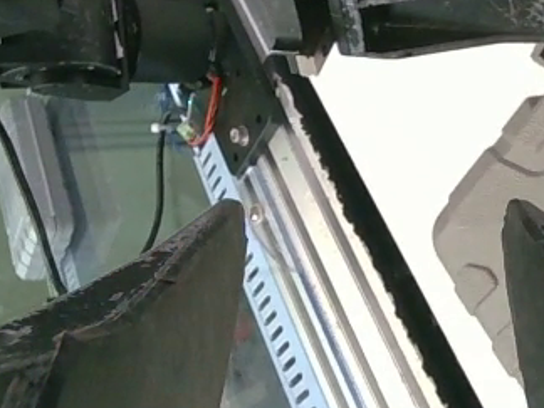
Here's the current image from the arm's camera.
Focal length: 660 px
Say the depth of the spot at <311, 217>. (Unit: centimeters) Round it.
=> 40 cm
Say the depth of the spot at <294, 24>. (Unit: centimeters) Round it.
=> 21 cm
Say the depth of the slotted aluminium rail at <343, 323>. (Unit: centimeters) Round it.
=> 38 cm
